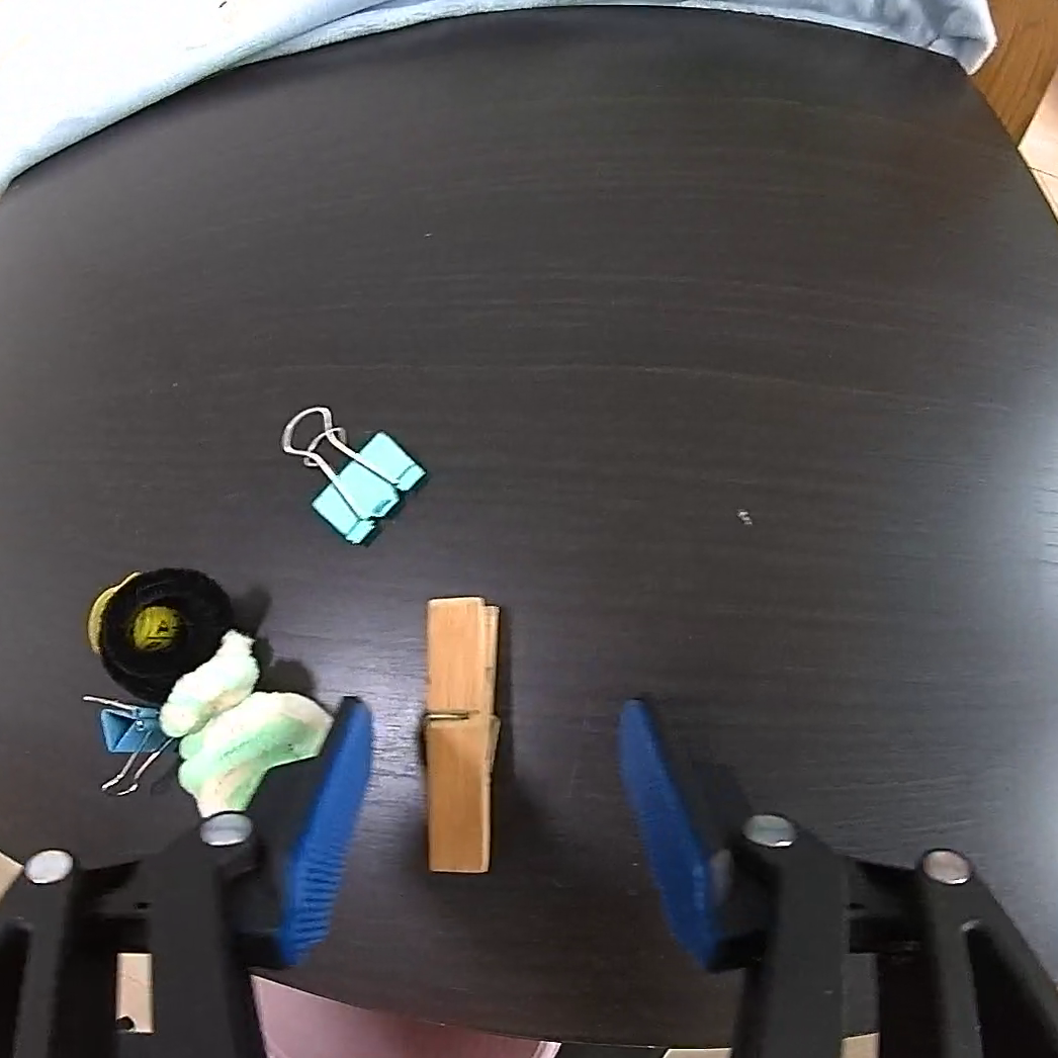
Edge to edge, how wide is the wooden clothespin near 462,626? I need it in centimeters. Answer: 1.6 cm
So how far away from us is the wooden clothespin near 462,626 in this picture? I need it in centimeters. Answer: 13.3 cm
